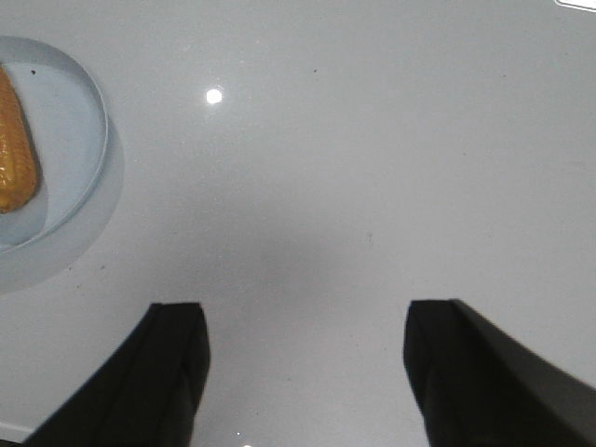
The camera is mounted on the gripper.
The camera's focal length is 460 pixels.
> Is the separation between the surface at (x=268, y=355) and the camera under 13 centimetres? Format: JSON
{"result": false}
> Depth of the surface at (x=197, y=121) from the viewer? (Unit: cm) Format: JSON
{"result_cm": 37.5}
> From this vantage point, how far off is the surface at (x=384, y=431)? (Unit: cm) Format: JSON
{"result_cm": 31.1}
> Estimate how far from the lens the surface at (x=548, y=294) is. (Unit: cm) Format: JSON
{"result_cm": 34.1}
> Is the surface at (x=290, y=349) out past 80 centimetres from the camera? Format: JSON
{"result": false}
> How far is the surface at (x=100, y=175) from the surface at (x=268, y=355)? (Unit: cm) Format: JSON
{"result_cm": 18.9}
